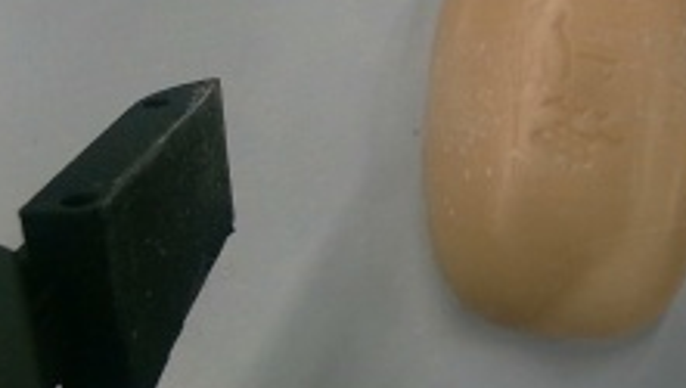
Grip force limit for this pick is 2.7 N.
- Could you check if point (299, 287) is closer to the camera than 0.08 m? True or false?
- False
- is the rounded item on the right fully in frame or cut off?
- cut off by the frame edge
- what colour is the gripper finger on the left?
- black
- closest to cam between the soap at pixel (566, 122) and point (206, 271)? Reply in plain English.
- Between the soap at pixel (566, 122) and point (206, 271), the one closer to the camera is point (206, 271).
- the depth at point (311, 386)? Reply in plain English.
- In this image, the depth of point (311, 386) is roughly 0.151 m.
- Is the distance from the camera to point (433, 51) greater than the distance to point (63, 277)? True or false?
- True
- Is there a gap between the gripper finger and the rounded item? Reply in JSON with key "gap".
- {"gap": true}
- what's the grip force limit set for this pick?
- 2.7 N
